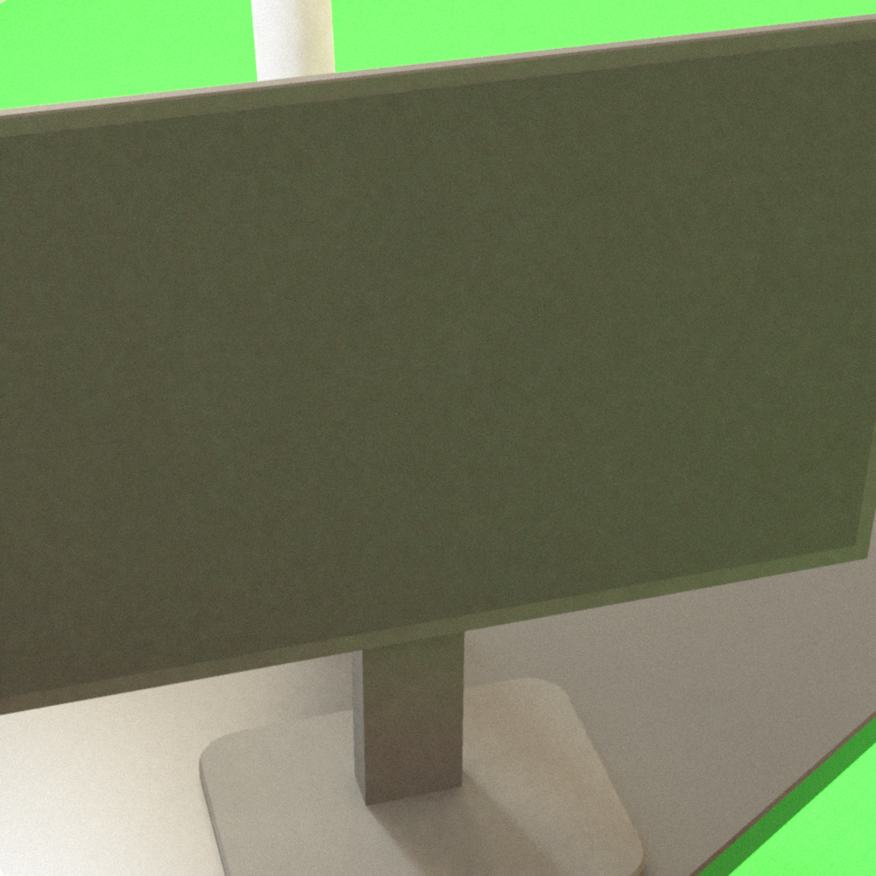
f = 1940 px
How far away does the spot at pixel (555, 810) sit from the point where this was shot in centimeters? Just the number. 105.7
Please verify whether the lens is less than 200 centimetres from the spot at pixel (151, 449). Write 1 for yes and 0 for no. 1
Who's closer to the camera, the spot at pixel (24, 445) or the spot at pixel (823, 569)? spot at pixel (24, 445)
